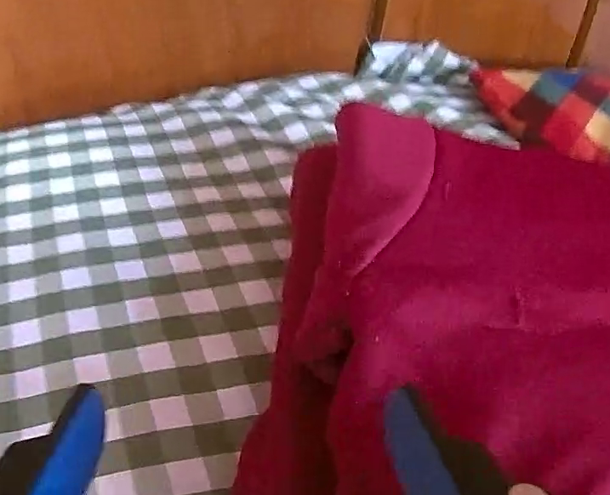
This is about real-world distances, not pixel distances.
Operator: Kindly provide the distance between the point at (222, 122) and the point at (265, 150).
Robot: 4.6 cm.
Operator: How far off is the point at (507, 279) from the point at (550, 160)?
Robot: 11.5 cm.
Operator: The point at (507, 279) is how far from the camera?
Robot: 20.6 cm.
